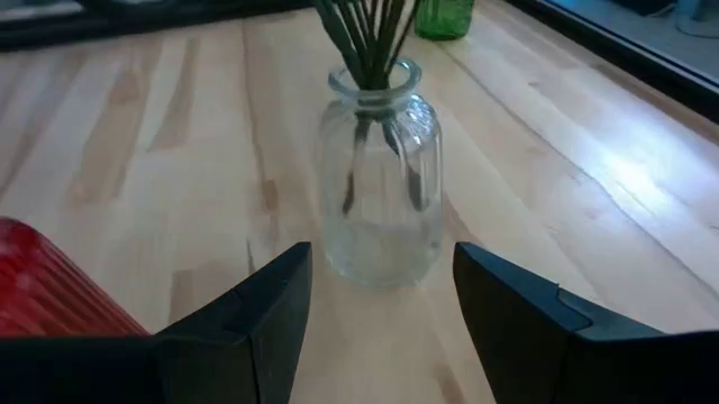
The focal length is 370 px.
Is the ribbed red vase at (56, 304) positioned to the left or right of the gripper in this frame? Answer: left
